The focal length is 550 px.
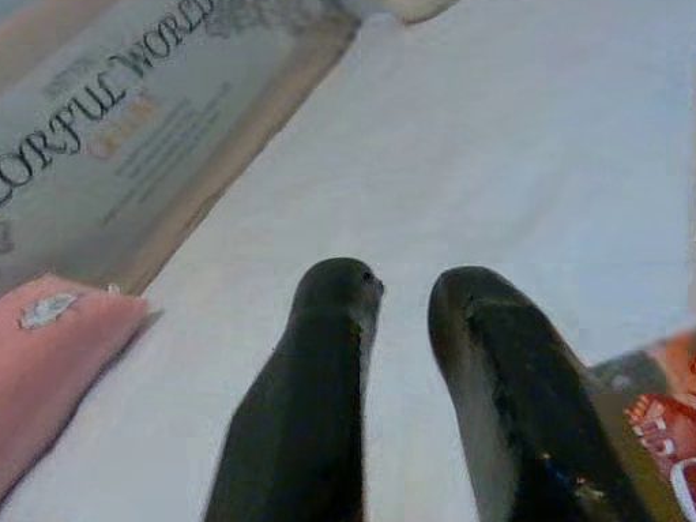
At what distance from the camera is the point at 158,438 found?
0.540m

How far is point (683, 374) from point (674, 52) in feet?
0.993

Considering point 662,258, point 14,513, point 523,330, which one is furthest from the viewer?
point 14,513

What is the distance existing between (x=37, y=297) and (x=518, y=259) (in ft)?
2.236

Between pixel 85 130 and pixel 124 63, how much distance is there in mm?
160

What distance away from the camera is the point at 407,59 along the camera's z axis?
2.959 feet

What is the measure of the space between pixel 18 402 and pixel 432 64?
0.699m

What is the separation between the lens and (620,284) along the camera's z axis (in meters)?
0.304

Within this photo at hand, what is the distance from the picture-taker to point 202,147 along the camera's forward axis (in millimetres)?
1081

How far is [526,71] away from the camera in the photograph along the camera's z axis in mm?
582

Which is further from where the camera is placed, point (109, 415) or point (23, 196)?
point (23, 196)

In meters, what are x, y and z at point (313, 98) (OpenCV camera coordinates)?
(-0.073, -0.343, 1.163)

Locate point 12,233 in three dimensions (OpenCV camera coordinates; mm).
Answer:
(-539, -44, 900)

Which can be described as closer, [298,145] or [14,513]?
[14,513]

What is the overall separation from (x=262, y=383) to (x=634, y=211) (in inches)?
12.87

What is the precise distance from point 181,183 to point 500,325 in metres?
1.038

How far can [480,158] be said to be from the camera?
517 mm

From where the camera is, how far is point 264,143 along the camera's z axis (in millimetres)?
1129

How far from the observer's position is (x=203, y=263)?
828 millimetres

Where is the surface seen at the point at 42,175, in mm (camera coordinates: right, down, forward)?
(-515, -145, 938)

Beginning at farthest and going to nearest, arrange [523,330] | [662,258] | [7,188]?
1. [7,188]
2. [662,258]
3. [523,330]

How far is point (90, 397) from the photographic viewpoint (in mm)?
728
